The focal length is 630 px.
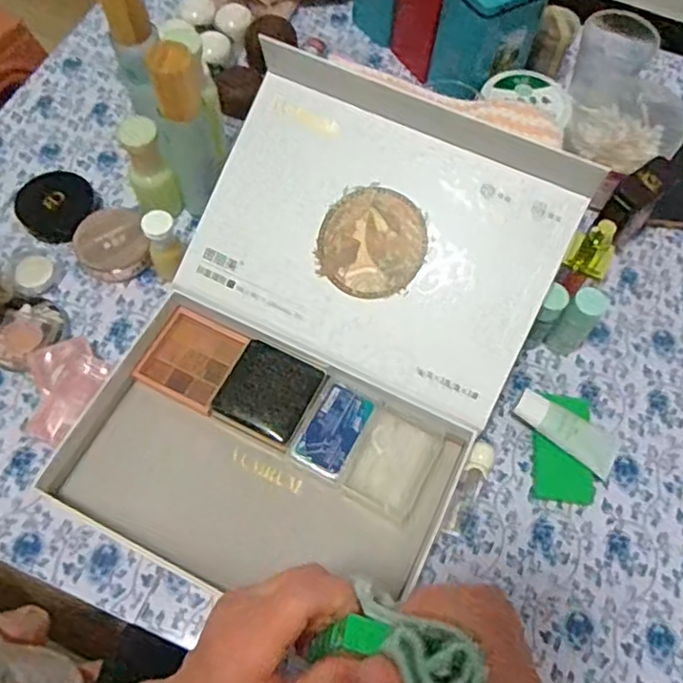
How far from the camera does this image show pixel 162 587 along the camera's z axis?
0.48m

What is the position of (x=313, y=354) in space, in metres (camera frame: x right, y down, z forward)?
(-0.023, 0.011, 0.522)

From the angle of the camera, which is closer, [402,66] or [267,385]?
[267,385]

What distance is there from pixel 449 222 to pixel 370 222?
63mm

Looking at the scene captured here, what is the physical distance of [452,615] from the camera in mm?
241

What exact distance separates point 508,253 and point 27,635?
66.0 cm

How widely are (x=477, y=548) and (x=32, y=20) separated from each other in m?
1.84

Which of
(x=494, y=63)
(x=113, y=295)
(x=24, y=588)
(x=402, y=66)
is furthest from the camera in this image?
(x=24, y=588)

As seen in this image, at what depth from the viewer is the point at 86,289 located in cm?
57.7

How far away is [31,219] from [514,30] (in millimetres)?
500

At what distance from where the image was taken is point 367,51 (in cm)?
73.5

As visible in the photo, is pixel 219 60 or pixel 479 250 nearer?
pixel 479 250

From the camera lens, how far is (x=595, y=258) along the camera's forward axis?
1.752ft

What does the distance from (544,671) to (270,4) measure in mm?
735

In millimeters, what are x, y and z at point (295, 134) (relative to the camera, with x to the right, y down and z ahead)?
(-38, -171, 517)

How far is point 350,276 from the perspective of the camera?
1.682 feet

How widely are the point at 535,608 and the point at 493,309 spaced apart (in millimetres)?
232

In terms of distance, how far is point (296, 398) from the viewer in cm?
51.5

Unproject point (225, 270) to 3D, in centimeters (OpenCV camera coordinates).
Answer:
(-9.7, -6.0, 52.9)

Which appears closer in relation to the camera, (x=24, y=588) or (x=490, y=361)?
(x=490, y=361)

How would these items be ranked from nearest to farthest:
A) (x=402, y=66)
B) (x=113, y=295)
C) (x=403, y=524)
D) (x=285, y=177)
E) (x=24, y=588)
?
1. (x=403, y=524)
2. (x=285, y=177)
3. (x=113, y=295)
4. (x=402, y=66)
5. (x=24, y=588)

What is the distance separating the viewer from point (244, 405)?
1.694ft

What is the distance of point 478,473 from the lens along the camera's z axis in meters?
0.51
